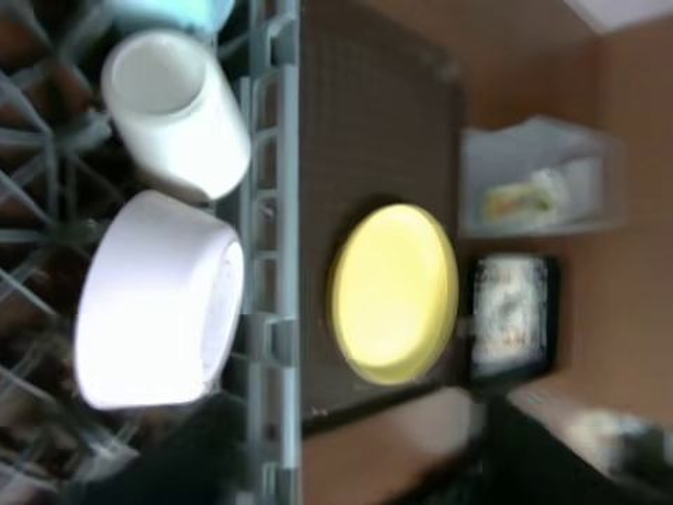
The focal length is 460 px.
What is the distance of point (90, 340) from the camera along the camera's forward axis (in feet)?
0.664

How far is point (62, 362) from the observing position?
27.9cm

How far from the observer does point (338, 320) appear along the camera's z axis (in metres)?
0.433

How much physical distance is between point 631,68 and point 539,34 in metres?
0.316

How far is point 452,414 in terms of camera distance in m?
0.573

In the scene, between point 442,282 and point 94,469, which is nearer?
point 94,469

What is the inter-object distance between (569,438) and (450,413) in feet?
1.449

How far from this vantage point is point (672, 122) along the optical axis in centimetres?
86.0

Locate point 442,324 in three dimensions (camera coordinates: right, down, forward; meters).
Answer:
(0.127, 0.087, 0.543)

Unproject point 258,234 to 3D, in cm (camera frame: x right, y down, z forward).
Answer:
(-5.1, -1.2, 30.4)

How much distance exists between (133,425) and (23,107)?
20.8cm

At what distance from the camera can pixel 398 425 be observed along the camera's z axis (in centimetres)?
50.3

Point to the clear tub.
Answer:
[586,163]

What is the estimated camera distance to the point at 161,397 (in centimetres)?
22.9

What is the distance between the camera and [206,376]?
0.242 m

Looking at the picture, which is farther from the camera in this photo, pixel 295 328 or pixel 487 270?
pixel 487 270

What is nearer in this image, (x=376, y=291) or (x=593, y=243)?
(x=376, y=291)

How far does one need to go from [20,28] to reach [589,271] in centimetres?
96.8
